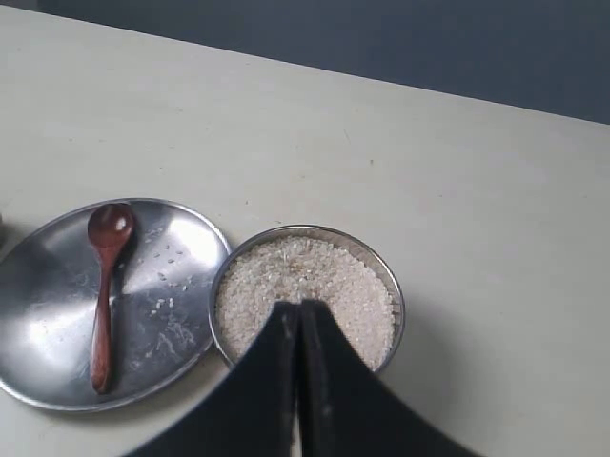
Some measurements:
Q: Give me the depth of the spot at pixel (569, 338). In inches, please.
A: roughly 15.7 in
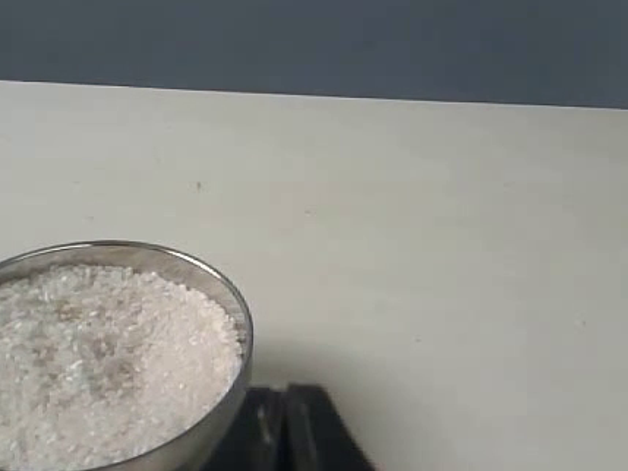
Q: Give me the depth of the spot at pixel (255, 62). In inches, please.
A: roughly 35.9 in
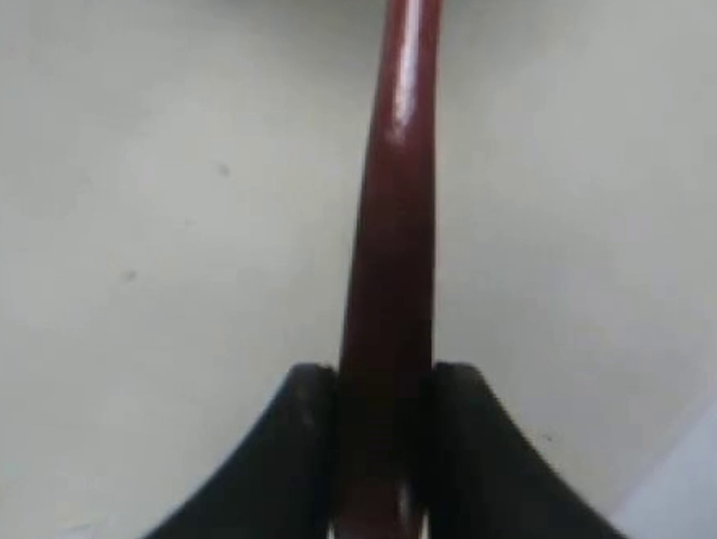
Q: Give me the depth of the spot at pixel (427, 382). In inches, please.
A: roughly 4.4 in
